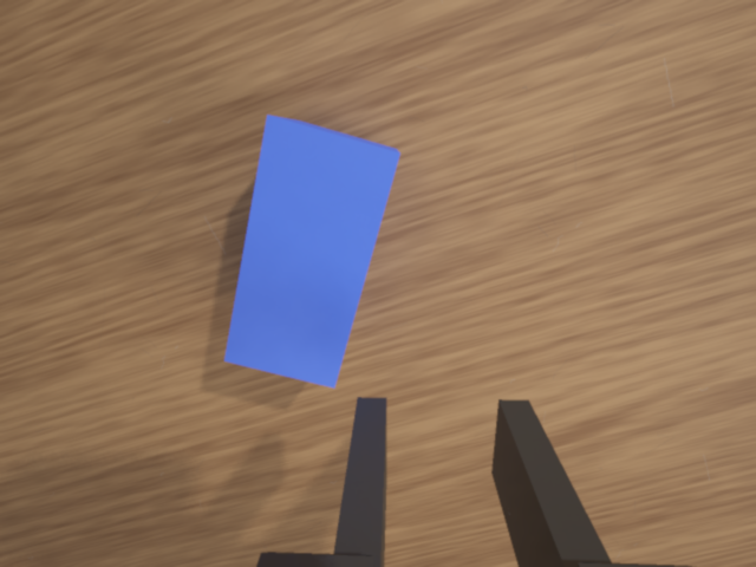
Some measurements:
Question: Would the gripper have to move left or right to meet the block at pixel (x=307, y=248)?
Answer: Left

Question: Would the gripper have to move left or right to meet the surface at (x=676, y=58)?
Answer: Right

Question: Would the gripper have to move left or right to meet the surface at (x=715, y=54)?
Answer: Right

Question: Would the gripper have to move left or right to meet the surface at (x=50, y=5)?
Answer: Left

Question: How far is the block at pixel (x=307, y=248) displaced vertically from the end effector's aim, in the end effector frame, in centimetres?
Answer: 4.5 cm up

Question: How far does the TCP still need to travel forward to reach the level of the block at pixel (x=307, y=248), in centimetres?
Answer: ~3.0 cm

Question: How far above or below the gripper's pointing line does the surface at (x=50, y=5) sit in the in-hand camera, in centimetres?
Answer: 12.2 cm up

